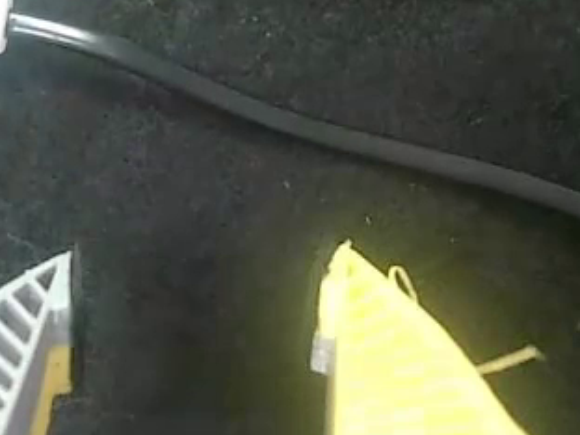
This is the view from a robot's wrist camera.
Q: From the camera, how far is pixel (251, 329) in centimeters? Reply in plain English.
A: Looks like 15.8 cm.
Q: What's the depth to pixel (125, 298) in centimeters? Reply in plain English.
A: Estimated at 15.4 cm.
Q: How far does pixel (36, 2) lie from the point of view of this shot in centimeters? Reply in plain English.
A: Approximately 15.5 cm.
Q: Estimate, in the real 3D scene, the distance from pixel (125, 298) to pixel (54, 216). Give it in centimeters. Reply in plain English.
A: About 2.0 cm.
Q: How far is pixel (476, 214) from me, looking through this camera in centimeters? Reply in plain English.
A: Approximately 16.8 cm.
Q: Camera-to-pixel (54, 216) range in centimeters? Reply in plain English.
A: Roughly 15.3 cm.
Q: Depth of pixel (21, 402) from the viewer in centimeters? Reply in plain English.
A: Somewhere near 9.8 cm.
Q: Tell me how far into the scene pixel (210, 352) sits, measured from the camera. Give it in centimeters. Reply in plain English.
A: 15.7 cm from the camera.
